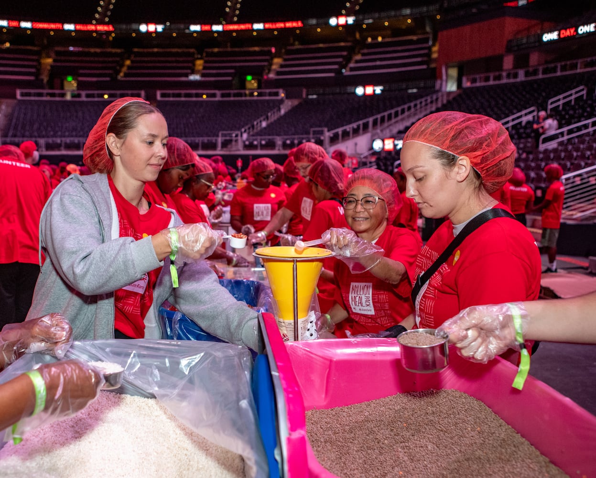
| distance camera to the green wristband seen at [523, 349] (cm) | 174 |
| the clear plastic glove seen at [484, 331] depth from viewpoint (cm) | 180 |
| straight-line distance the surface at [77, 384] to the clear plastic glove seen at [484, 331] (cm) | 94 |
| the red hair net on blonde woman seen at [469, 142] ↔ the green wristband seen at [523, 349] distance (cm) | 71 |
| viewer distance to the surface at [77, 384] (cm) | 167 |
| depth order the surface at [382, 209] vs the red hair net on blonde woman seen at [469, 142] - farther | surface at [382, 209] |
